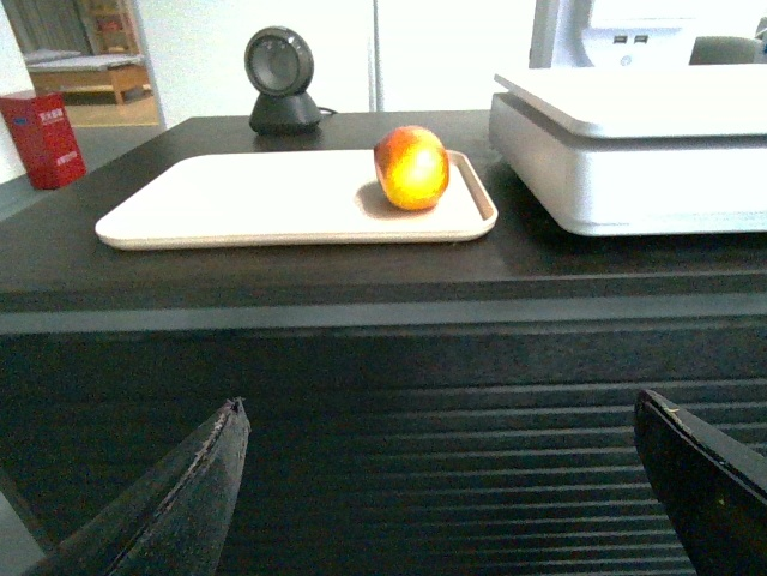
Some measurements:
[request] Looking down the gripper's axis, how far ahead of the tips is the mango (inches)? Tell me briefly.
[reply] 11.8 in or so.
